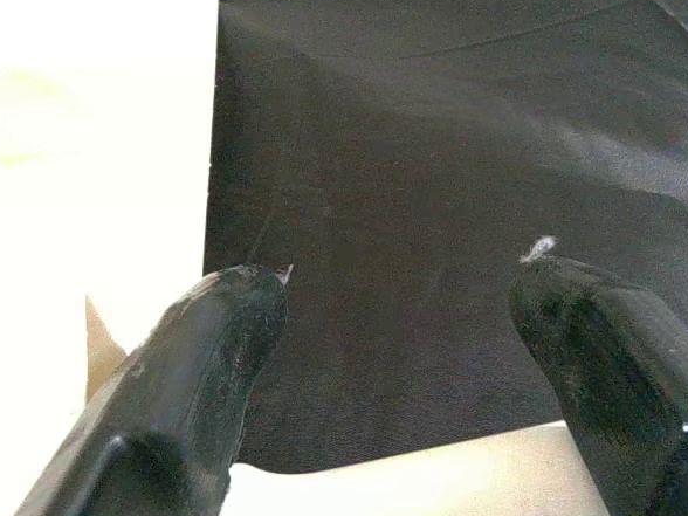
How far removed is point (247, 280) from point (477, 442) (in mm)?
58

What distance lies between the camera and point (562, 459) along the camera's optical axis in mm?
90

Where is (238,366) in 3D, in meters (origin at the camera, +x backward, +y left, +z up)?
(-0.074, 0.016, -0.017)

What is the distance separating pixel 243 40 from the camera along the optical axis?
13.25 inches

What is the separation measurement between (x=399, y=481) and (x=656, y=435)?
5.1cm

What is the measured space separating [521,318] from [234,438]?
0.198ft

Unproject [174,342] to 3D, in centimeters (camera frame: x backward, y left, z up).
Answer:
(-6.6, 2.3, -1.2)

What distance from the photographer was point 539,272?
9.1 centimetres

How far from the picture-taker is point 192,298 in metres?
0.077

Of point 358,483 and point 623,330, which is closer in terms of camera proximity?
point 623,330

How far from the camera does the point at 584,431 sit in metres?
0.076

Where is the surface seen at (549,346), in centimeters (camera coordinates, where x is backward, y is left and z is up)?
(-8.7, -3.8, -1.7)

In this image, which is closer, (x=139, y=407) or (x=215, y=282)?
(x=139, y=407)

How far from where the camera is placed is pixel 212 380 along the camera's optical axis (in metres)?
0.065

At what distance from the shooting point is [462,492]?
9.0 cm

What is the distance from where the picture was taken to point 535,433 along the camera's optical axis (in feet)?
0.314

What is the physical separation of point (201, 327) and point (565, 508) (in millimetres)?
72

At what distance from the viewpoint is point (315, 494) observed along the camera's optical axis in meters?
0.096

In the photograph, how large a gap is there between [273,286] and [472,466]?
2.11 inches

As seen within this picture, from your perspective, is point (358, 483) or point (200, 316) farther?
point (358, 483)
